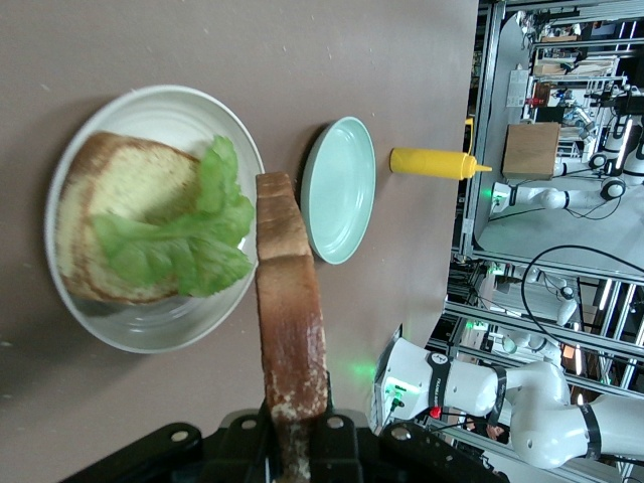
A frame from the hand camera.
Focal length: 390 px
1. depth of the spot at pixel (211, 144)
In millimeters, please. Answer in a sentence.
It's about 326 millimetres away.
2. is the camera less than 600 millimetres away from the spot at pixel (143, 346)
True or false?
true
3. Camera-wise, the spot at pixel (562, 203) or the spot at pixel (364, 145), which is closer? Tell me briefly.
the spot at pixel (364, 145)
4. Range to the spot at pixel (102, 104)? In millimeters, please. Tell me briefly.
253 millimetres from the camera.
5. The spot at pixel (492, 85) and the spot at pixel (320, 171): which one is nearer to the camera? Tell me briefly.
the spot at pixel (320, 171)
